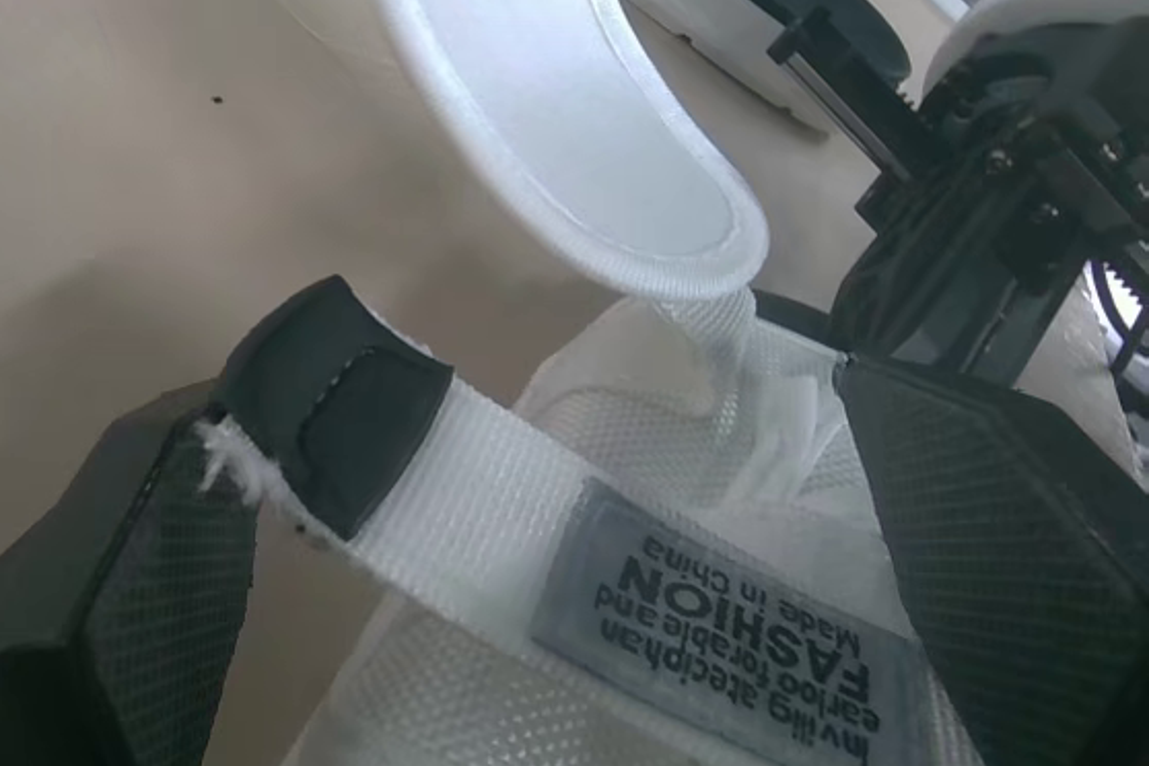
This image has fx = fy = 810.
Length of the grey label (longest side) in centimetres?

4.0

